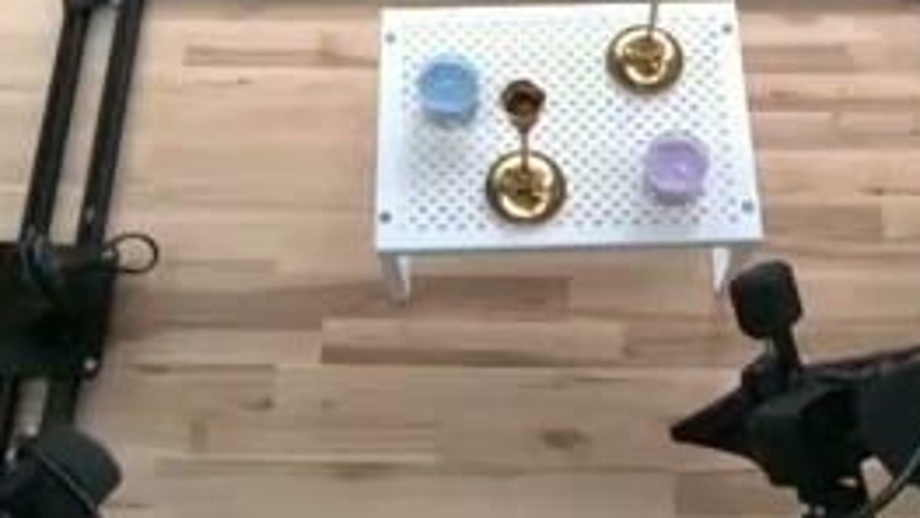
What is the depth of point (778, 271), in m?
0.694
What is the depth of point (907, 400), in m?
0.569
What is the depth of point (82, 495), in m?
0.687
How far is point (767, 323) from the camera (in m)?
0.670
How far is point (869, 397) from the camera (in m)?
0.645
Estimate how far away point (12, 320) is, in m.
0.911
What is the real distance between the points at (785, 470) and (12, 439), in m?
0.474
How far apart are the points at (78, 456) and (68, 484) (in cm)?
1.9
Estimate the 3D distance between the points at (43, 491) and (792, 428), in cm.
45.4
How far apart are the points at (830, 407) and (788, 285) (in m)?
0.092
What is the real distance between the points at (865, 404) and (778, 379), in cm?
5.3
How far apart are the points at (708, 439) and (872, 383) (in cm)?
11.8
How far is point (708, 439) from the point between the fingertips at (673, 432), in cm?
2.9
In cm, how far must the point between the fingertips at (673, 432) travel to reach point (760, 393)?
7.8
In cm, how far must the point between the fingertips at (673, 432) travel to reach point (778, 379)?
9.4
